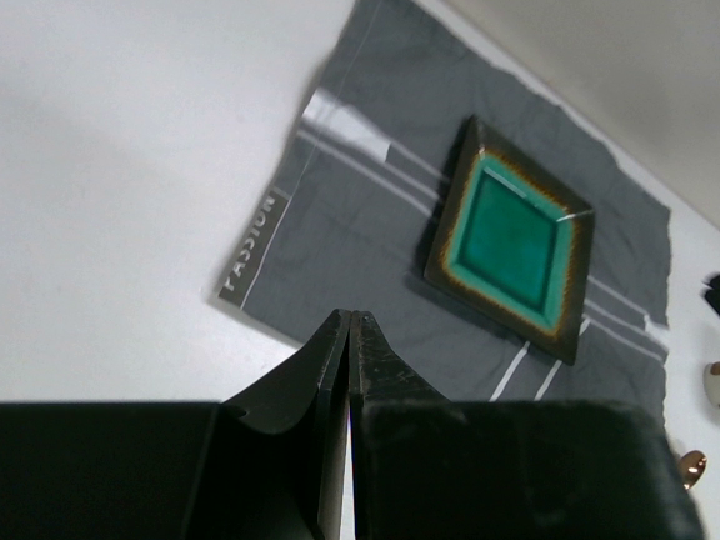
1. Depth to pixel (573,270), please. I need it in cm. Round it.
55 cm
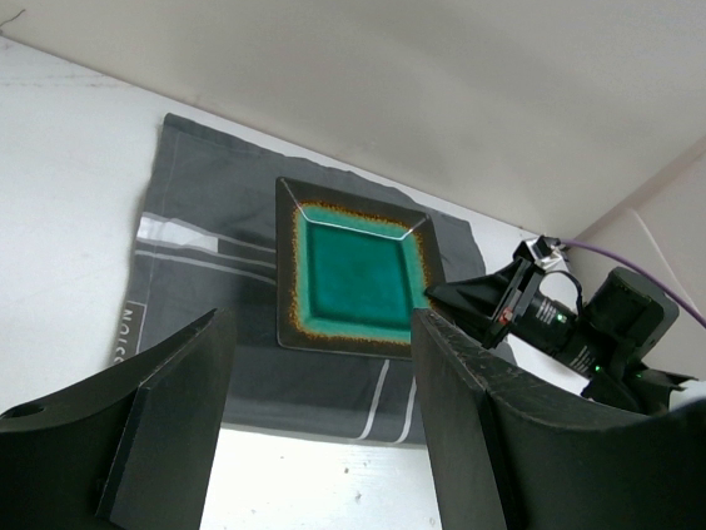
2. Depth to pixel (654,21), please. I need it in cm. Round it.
67 cm
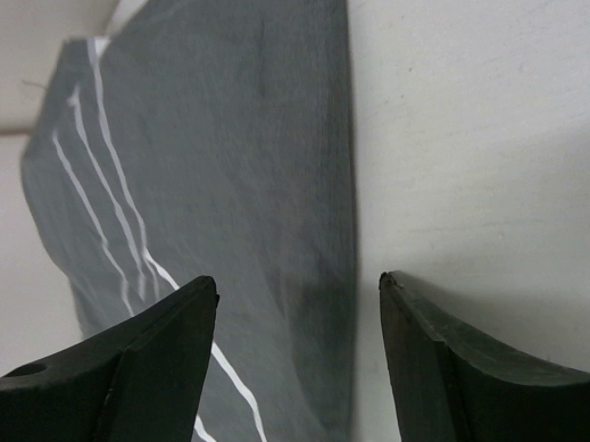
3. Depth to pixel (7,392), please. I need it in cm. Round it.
5 cm
